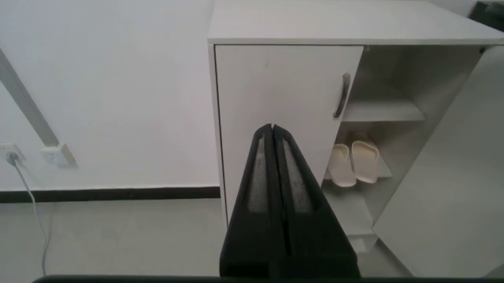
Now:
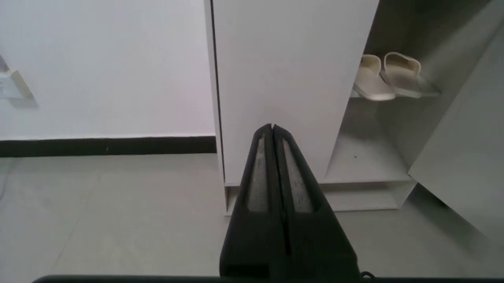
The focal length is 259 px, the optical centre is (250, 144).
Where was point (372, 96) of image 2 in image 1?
[339, 183]
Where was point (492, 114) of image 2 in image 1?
[420, 205]
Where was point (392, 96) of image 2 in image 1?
[354, 182]
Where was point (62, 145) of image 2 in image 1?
[95, 192]
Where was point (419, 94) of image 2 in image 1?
[374, 180]
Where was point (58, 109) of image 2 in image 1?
[94, 168]
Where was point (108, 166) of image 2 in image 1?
[132, 210]
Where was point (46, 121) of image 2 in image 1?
[83, 176]
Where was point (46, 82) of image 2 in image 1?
[86, 151]
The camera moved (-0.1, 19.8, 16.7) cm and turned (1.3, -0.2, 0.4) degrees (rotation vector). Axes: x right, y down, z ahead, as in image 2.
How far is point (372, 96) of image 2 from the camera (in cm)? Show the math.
Match in image 1: (339, 183)
Lens distortion: small
Corrected for the turn = (339, 183) rotated by (-1.3, 0.2, -0.4) degrees = (341, 188)
Parallax in y = 188 - 96 = 92 px
Pixels from centre = 188 - 144 = 44 px
Depth = (focal length × move down - pixels from centre × move ahead) / parallax = (259 × 19.8 - 44 × 16.7) / 92 = (5128.2 - 734.8) / 92 = 4393.4 / 92 = 47.8 cm
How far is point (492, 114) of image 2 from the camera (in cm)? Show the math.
Match in image 1: (420, 205)
Lens distortion: small
Corrected for the turn = (420, 205) rotated by (-1.3, 0.2, -0.4) degrees = (423, 210)
Parallax in y = 210 - 114 = 96 px
Pixels from centre = 210 - 144 = 66 px
Depth = (focal length × move down - pixels from centre × move ahead) / parallax = (259 × 19.8 - 66 × 16.7) / 96 = (5128.2 - 1102.2) / 96 = 4026 / 96 = 41.9 cm
